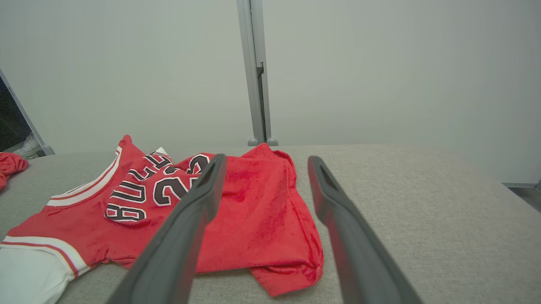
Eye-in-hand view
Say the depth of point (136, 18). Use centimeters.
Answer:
Roughly 59 cm.
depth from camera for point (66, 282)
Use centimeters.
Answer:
Roughly 20 cm.
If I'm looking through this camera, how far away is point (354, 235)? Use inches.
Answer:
Roughly 3 in.
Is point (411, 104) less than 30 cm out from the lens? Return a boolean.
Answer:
False
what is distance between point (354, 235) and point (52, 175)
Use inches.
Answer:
Roughly 23 in.
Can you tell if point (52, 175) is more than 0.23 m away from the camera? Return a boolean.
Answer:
True
